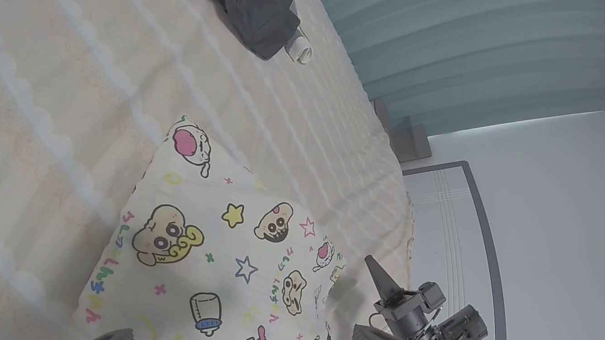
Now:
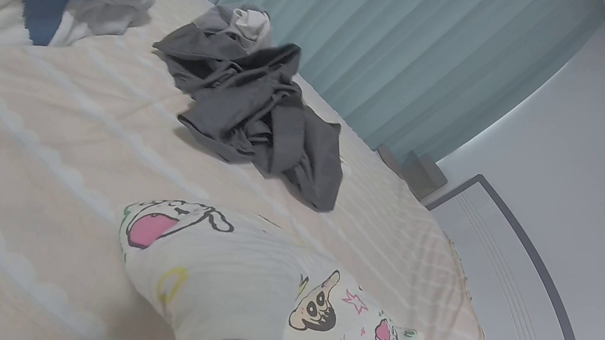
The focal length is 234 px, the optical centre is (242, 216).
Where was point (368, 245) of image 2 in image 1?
[302, 120]
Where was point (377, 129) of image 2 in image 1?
[377, 79]
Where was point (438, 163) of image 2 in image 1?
[429, 137]
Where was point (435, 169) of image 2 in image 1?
[424, 141]
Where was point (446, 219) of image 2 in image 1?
[417, 188]
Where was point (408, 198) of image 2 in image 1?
[381, 140]
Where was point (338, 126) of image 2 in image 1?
out of view
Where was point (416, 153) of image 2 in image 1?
[411, 121]
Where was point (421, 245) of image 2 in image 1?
[374, 180]
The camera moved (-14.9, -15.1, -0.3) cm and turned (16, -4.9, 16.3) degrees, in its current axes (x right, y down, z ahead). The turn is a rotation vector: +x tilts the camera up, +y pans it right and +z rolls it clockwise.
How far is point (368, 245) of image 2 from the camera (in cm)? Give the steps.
Same point in image 1: (302, 120)
Lens distortion: too large to triangulate
Depth by eye ≈ 44.3 cm
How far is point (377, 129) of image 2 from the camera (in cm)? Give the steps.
Same point in image 1: (377, 79)
Lens distortion: too large to triangulate
Depth by eye ≈ 131.9 cm
